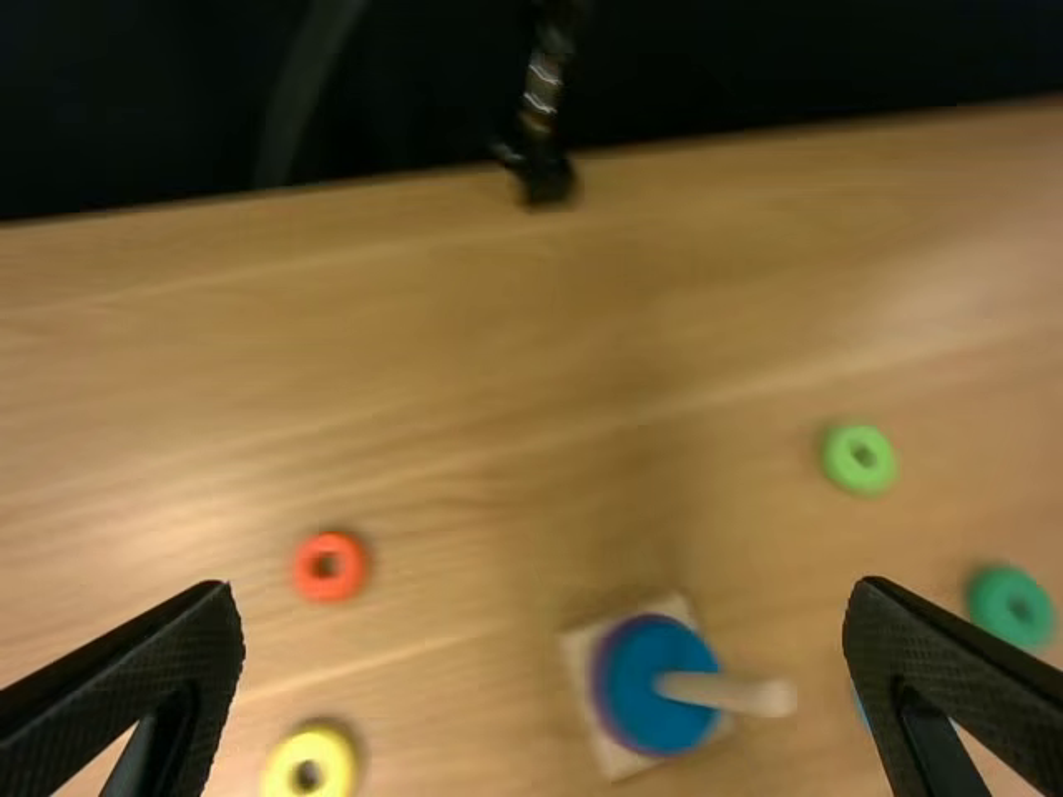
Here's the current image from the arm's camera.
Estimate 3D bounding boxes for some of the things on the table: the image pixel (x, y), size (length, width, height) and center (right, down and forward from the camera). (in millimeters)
red ring: [347, 575]; [40, 38, 19]; [-120, 102, 393] mm
light green ring: [859, 459]; [57, 52, 21]; [237, 48, 473] mm

